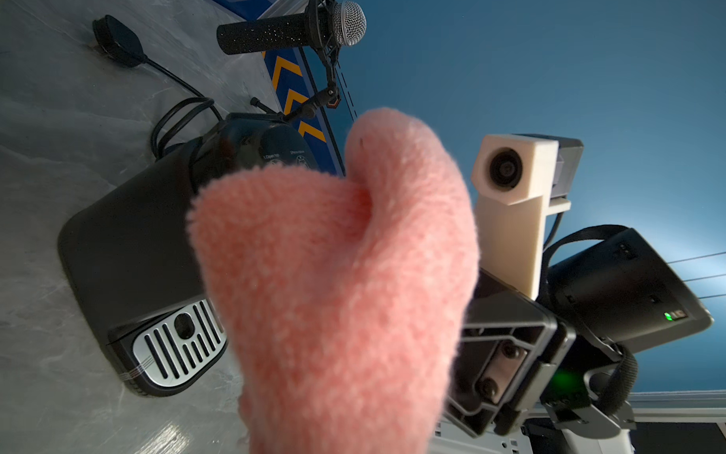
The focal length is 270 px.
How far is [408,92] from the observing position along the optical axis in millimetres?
595

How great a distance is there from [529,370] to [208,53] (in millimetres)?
614

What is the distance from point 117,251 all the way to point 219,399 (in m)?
0.227

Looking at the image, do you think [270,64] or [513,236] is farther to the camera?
[270,64]

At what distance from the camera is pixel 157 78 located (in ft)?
1.213

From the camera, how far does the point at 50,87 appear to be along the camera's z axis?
264mm

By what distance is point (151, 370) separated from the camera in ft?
0.875

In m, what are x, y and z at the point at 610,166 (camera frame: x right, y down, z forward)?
(0.453, -0.105, 0.496)

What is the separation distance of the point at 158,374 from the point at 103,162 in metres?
0.225

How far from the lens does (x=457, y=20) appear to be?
53.4 cm

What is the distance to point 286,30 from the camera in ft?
1.256

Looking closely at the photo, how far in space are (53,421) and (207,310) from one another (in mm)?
143

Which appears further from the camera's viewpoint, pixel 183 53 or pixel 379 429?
pixel 183 53

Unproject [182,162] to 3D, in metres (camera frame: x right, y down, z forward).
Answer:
(-0.117, -0.039, 0.169)

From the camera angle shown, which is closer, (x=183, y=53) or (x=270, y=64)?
(x=183, y=53)

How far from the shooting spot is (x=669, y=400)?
0.556m

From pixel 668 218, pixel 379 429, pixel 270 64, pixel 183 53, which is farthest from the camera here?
pixel 270 64

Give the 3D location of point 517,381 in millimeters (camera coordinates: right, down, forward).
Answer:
(72, 67, 127)

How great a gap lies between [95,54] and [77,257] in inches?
9.64

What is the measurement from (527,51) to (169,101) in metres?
0.626

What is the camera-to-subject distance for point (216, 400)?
33.5 cm

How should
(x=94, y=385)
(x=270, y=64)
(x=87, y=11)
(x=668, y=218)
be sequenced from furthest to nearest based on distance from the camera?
(x=270, y=64) > (x=668, y=218) > (x=87, y=11) > (x=94, y=385)

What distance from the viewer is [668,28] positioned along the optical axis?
0.433 metres
